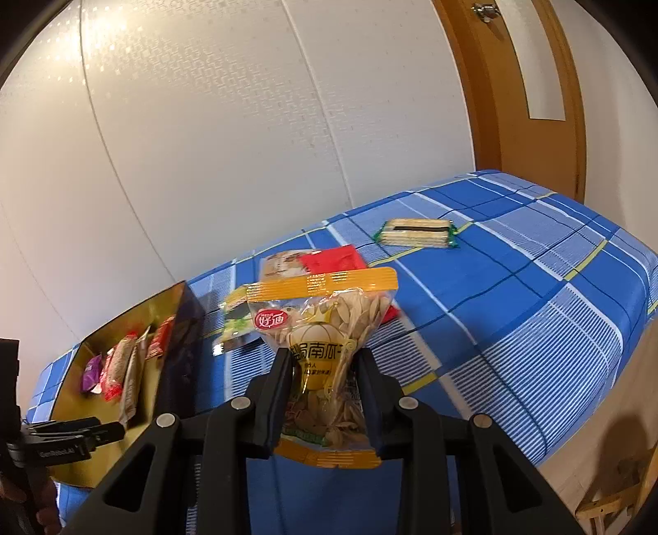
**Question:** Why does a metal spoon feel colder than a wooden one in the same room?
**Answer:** Metal conducts heat away from your hand faster than wood does, even though both are at the same temperature.

**Question:** Which has the lower depth value, pixel (122, 386) or the cloth seen at (513, 312)?
**Answer:** Comparing pixel (122, 386) and the cloth seen at (513, 312), the smaller distance from the camera belongs to the cloth seen at (513, 312).

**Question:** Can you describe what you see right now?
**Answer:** My black gripper is around a clear and yellow snack packet above a table with a blue checked cloth, with a box of small wrapped items on the left and a few other packets further back.

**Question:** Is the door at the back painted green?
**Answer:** No, it's a brown wood colour.

